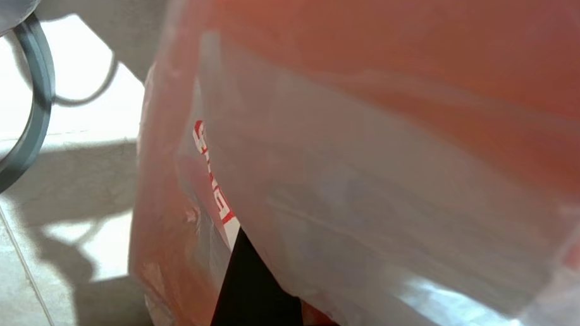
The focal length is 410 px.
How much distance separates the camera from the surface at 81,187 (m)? Approximately 0.386 m
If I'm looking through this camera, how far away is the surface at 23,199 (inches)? Approximately 14.6 in
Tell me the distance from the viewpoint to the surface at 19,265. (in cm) Approximately 41.5 cm
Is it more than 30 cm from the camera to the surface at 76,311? Yes
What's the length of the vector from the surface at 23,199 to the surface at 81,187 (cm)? Approximately 4.9 cm
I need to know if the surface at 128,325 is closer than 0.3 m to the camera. No
